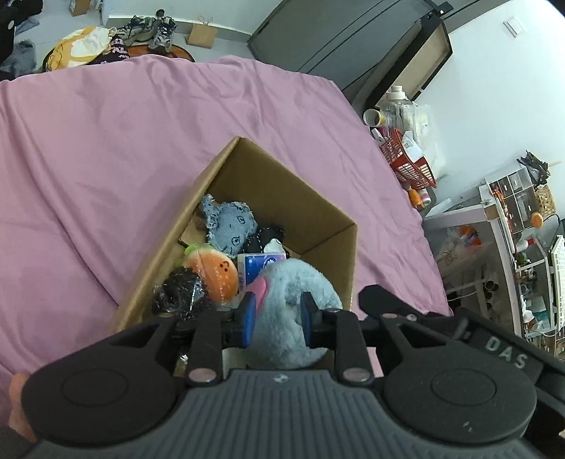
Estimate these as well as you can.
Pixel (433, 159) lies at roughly 847mm from the camera.
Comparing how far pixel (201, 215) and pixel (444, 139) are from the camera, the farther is pixel (444, 139).
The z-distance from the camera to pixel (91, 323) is 166mm.
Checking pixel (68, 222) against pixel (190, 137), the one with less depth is pixel (68, 222).
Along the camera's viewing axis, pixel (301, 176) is 387mm out.
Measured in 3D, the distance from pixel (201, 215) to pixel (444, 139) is 1051mm.
